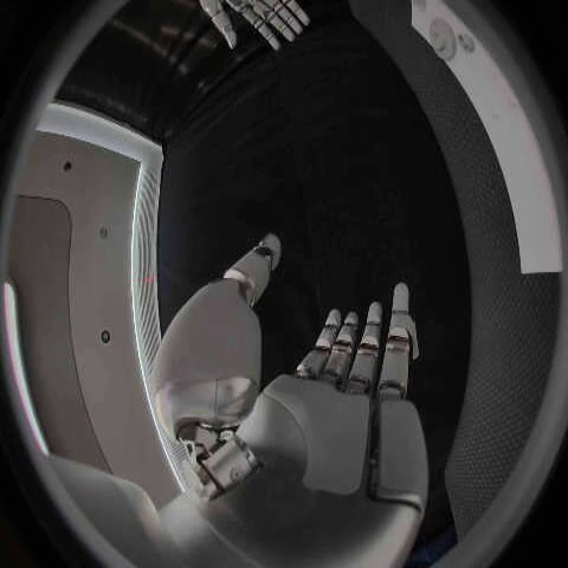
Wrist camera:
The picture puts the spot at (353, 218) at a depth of 49.9 cm.
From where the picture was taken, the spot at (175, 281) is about 91.6 cm away.
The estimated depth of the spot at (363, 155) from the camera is 49.3 cm.
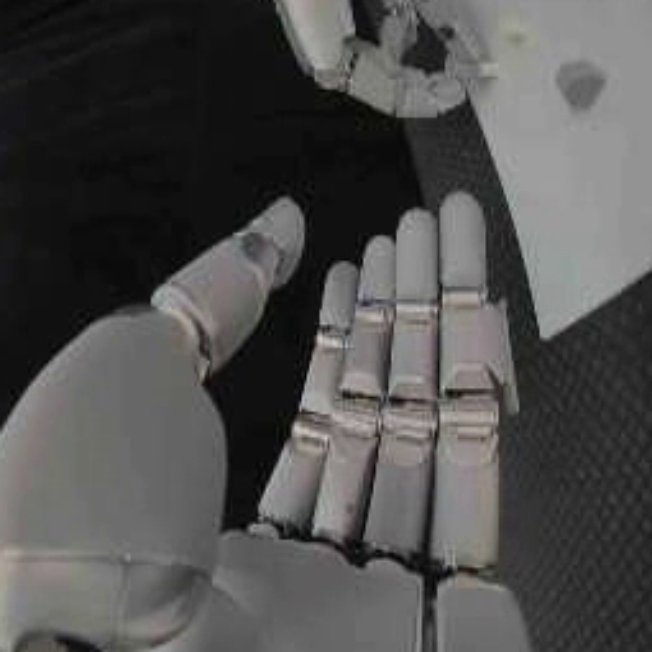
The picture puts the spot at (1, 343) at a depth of 55.0 cm.
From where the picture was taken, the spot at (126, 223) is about 67.1 cm away.
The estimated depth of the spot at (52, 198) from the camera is 67.8 cm.
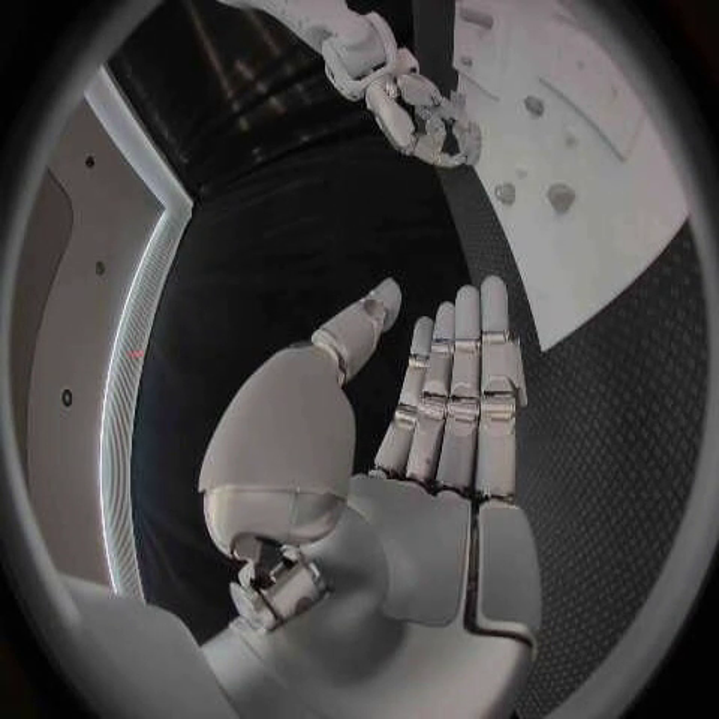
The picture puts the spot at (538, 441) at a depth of 18.1 cm.
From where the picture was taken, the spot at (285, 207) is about 92.9 cm away.
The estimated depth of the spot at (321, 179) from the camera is 96.2 cm.
